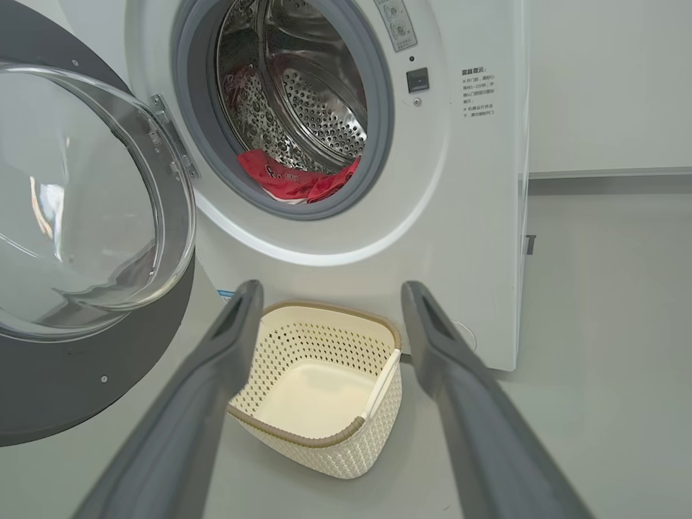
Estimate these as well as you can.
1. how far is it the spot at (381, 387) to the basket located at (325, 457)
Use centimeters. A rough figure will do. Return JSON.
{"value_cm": 11}
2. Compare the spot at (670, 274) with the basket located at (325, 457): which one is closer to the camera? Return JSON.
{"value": "basket located at (325, 457)"}
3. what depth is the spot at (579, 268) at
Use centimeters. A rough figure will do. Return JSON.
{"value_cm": 70}
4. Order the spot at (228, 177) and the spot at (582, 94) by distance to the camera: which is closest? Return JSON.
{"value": "spot at (228, 177)"}
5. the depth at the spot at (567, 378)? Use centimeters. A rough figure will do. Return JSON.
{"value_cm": 53}
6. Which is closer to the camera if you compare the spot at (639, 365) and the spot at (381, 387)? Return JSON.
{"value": "spot at (381, 387)"}
